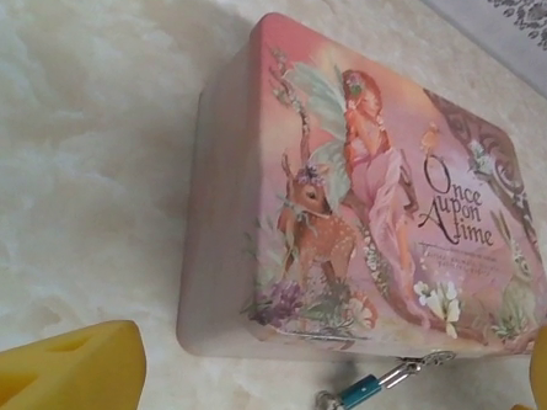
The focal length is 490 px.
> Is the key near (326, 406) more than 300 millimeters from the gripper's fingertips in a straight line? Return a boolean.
False
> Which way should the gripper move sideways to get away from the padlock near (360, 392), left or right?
Left.
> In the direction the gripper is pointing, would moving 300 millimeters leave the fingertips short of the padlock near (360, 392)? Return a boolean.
False
